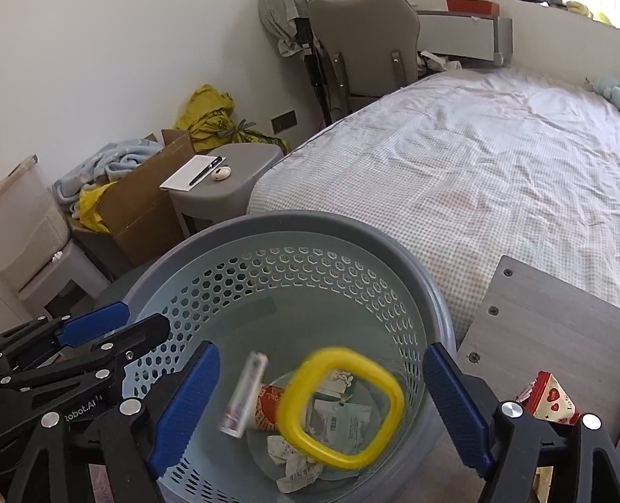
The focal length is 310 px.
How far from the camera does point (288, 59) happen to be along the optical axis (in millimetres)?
1400

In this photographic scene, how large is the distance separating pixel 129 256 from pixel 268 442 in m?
0.84

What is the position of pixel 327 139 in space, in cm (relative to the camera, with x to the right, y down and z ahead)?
(3.8, -25.4, 66.7)

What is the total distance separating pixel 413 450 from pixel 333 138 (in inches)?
25.23

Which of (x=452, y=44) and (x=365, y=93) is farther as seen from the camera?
(x=365, y=93)

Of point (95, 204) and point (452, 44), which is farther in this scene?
point (452, 44)

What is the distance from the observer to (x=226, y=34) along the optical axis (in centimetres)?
111.9

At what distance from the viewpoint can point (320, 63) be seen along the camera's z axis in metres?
1.27

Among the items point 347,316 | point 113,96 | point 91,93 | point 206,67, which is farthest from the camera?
point 206,67

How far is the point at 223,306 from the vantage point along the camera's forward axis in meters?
0.33

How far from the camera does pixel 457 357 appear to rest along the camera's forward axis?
0.18 m

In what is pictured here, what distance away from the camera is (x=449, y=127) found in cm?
62.2

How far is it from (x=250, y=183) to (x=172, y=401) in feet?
2.31

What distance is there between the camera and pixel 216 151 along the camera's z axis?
3.029ft

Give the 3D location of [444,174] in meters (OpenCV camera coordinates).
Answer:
(0.235, -0.138, 0.496)

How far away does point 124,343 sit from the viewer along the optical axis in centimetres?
13.6

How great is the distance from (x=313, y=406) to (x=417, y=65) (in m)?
1.19

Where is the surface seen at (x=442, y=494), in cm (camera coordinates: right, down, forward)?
(7.2, 13.4, 11.9)

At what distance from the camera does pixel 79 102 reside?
2.647 ft

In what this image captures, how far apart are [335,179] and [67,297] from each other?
1.21 m

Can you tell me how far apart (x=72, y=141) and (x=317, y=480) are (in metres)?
1.25

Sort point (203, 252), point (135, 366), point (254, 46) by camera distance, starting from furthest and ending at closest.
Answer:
point (254, 46)
point (203, 252)
point (135, 366)

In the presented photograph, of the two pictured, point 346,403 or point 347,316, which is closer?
point 347,316
